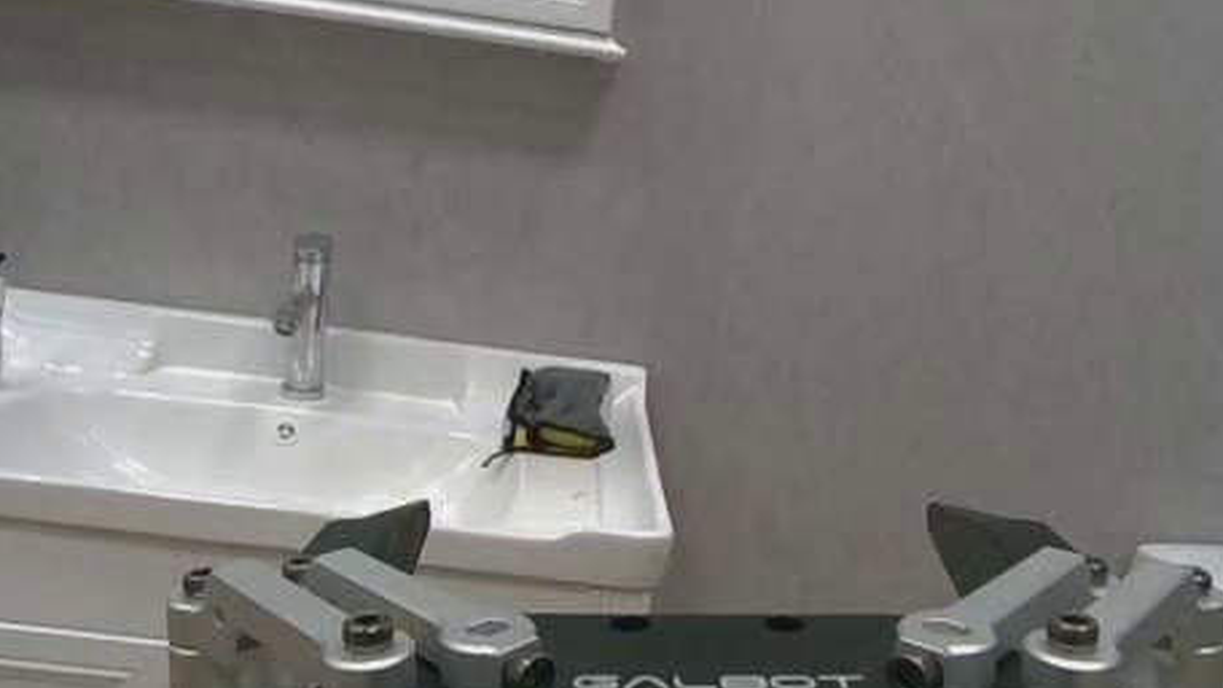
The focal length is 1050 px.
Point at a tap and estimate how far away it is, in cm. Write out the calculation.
Pixel: (305, 313)
Opposite edges: (296, 399), (307, 235)
Size in pixels = √((307 − 296)² + (399 − 235)²) = 164 px
Physical size ≈ 19.6 cm
Depth = focal length × physical size / size in pixels = 1050 × 19.6 / 164 = 125.5 cm
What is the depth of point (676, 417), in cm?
133.3
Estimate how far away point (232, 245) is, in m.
1.26
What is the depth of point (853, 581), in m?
1.39
